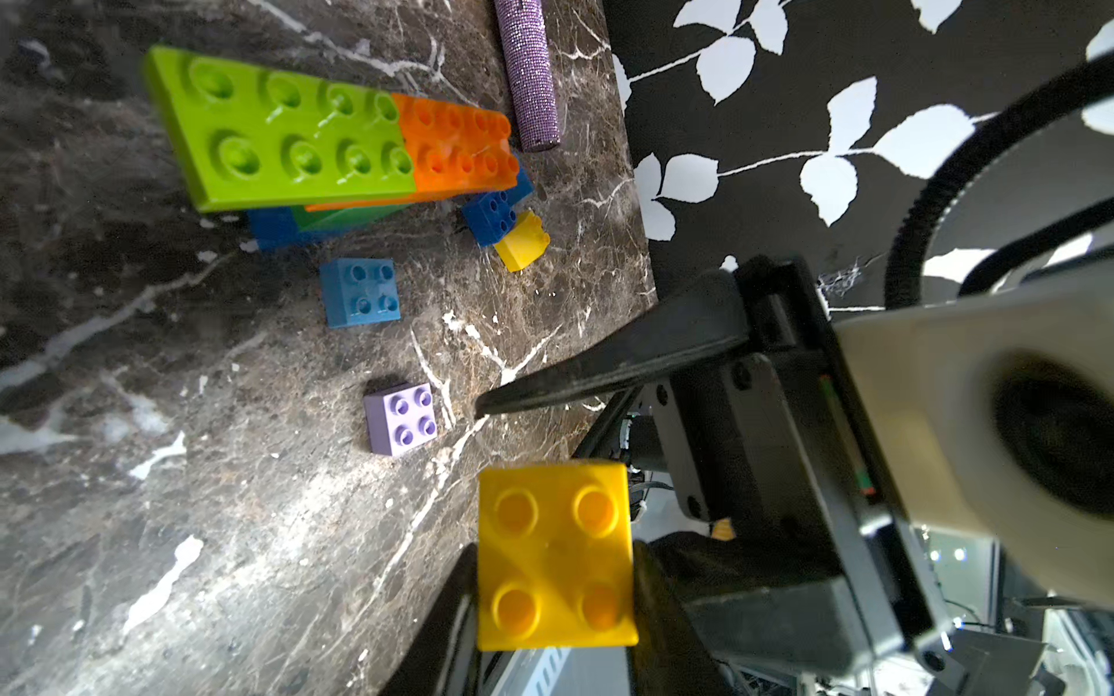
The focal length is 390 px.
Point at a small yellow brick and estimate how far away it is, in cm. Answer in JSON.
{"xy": [523, 241], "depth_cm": 32.0}
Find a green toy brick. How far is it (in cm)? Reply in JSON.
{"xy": [337, 138], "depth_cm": 11.7}
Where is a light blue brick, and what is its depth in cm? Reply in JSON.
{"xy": [360, 293], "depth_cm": 20.4}
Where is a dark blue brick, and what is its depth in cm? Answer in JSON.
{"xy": [491, 216], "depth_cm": 29.3}
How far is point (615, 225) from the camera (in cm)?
54.4
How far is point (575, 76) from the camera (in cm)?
47.3
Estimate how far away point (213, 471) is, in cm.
16.4
